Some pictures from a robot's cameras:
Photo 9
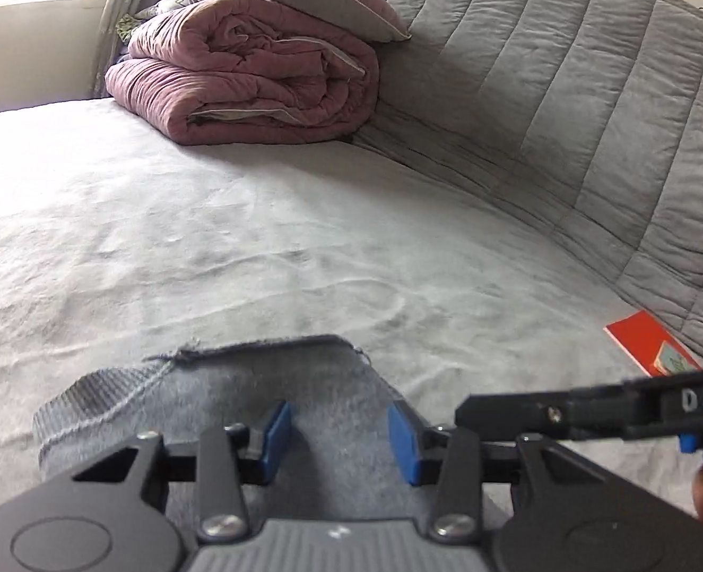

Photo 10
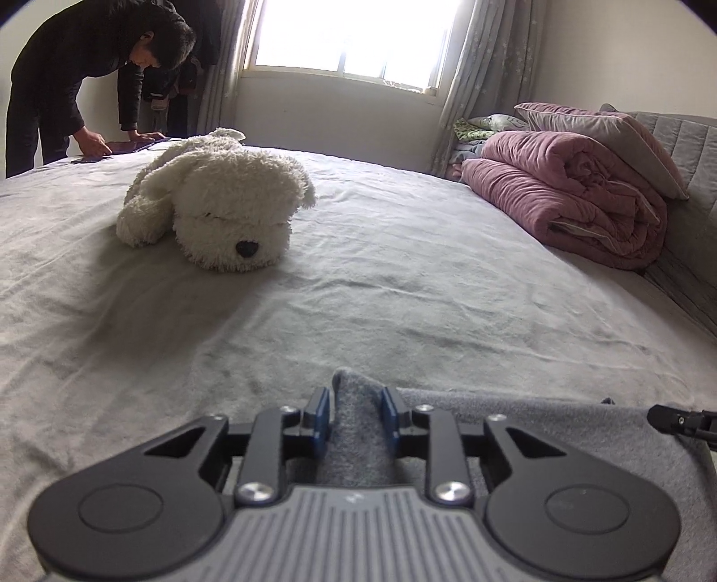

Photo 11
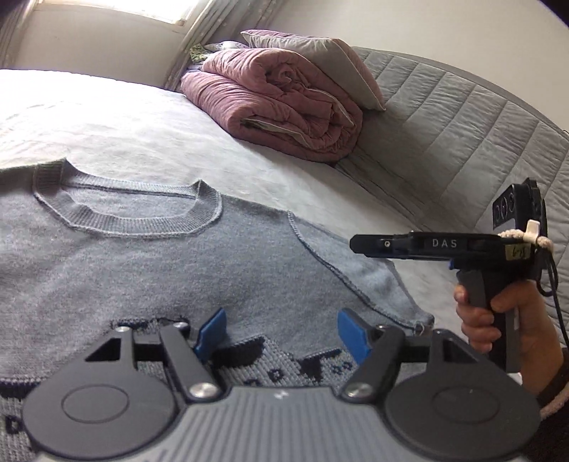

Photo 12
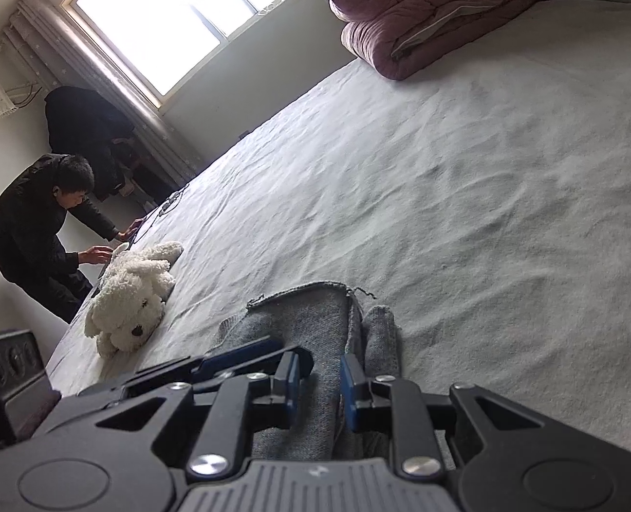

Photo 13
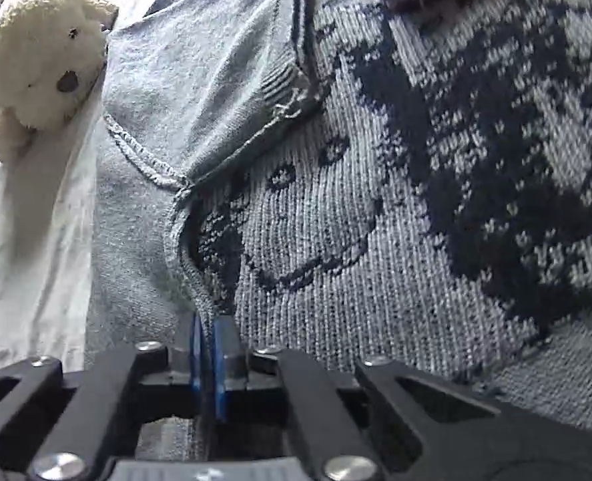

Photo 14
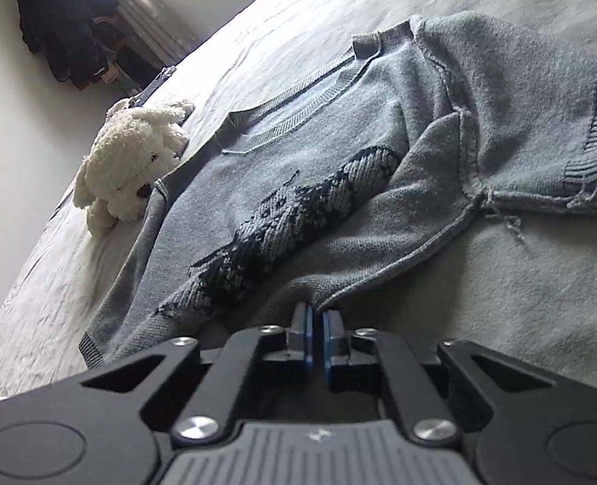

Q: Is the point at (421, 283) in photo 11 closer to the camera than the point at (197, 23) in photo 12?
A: Yes.
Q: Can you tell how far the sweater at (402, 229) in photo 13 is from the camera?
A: ~14.9 centimetres.
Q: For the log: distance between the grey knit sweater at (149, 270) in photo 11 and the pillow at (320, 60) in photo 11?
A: ~82.7 centimetres.
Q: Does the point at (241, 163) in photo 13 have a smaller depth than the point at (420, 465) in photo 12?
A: No.
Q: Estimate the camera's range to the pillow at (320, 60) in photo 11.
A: ~67.7 centimetres.
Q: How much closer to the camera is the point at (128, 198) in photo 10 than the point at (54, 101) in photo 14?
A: 174.9 centimetres.
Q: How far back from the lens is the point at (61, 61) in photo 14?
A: ~202.2 centimetres.
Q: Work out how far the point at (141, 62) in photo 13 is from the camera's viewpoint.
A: ~33.1 centimetres.
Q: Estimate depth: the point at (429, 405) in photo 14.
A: ~6.3 centimetres.
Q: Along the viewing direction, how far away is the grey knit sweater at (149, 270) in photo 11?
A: ~16.2 centimetres.
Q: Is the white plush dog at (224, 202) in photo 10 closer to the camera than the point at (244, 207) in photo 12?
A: Yes.
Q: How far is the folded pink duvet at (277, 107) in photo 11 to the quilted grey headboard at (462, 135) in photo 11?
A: ~62.9 centimetres.
